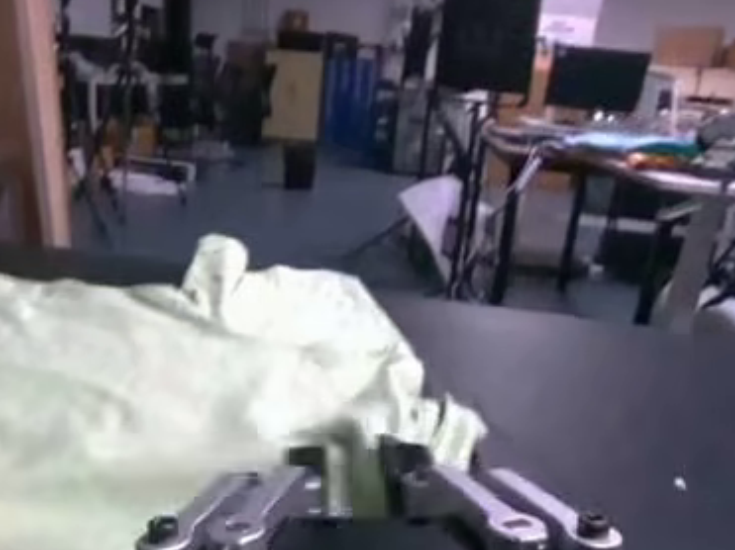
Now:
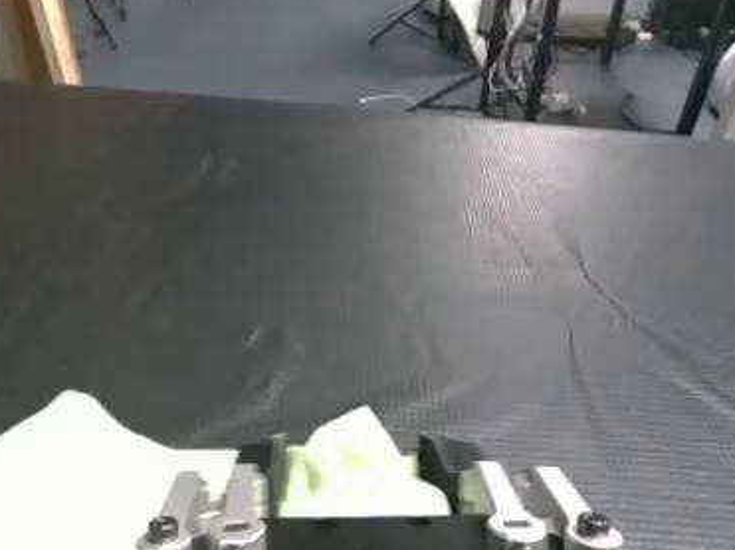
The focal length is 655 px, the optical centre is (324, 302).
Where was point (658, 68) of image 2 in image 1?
[607, 296]
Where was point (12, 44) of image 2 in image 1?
[14, 227]
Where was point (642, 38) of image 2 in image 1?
[594, 271]
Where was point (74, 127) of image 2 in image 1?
[52, 279]
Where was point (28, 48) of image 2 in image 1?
[28, 232]
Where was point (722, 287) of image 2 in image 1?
[594, 429]
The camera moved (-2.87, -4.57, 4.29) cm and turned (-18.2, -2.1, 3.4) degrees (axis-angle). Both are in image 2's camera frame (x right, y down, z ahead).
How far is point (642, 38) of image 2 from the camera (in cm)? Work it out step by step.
In image 1: (594, 271)
Lens distortion: small
Without the rotation = (594, 271) rotated by (18.2, 2.1, -3.4) degrees = (635, 30)
Parallax in y = 30 - 38 = -8 px, too small to triangulate
Depth ~ 319.0 cm
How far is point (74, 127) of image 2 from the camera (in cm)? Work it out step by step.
In image 1: (52, 279)
Lens distortion: small
Without the rotation = (52, 279) rotated by (18.2, 2.1, -3.4) degrees = (57, 80)
Parallax in y = 80 - 127 = -47 px
Pixels from centre = 80 - 302 = -222 px
Depth = (focal length * move down - pixels from centre * move ahead) / parallax = (655 * (-4.57) - (-222) * 4.29) / (-47) = (-2993.35 - (-952.38)) / (-47) = -2040.97 / (-47) = 43.4 cm
